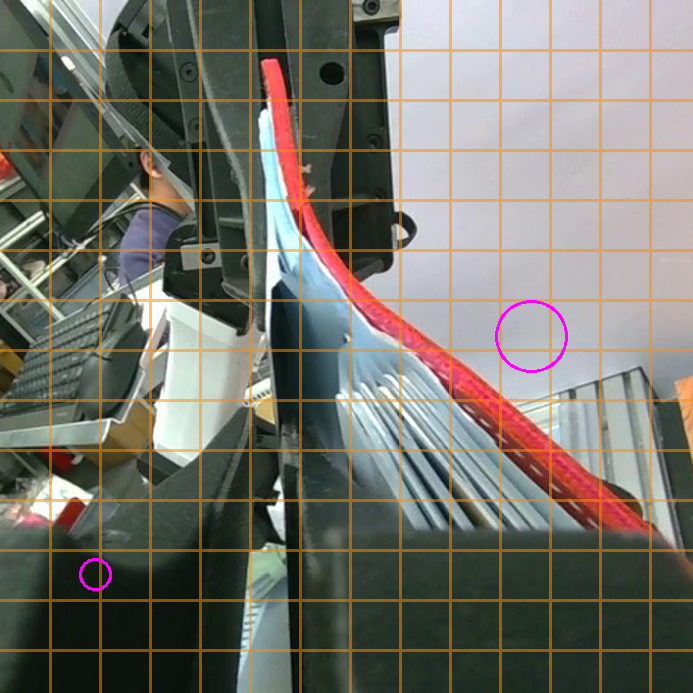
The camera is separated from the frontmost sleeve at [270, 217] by 5 in.
